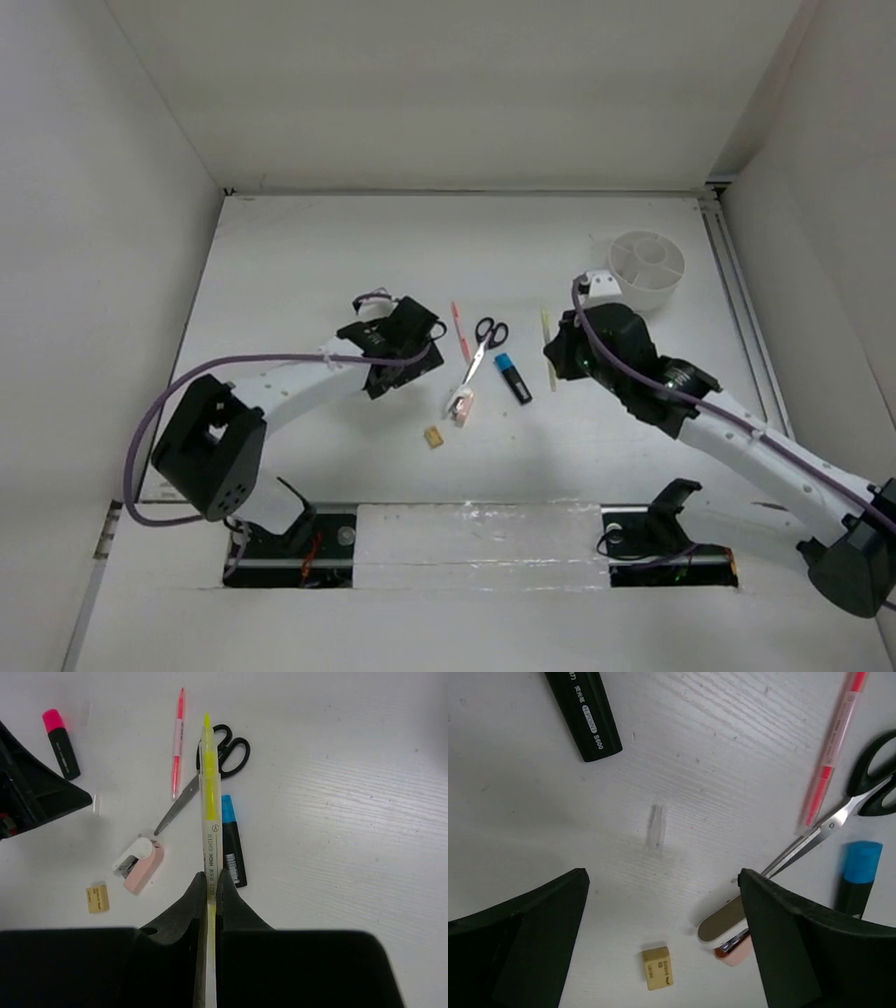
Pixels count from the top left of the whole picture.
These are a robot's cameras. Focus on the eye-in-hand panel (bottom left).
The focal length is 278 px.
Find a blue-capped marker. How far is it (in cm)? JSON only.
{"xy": [231, 840], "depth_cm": 30.4}
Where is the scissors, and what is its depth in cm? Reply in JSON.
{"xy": [223, 750], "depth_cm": 32.5}
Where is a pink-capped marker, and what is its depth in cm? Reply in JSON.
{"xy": [59, 743], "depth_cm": 37.7}
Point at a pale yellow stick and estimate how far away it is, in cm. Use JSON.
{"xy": [208, 792], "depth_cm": 12.9}
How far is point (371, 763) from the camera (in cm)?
29.0
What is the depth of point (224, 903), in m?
0.096
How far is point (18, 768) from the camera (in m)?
0.218
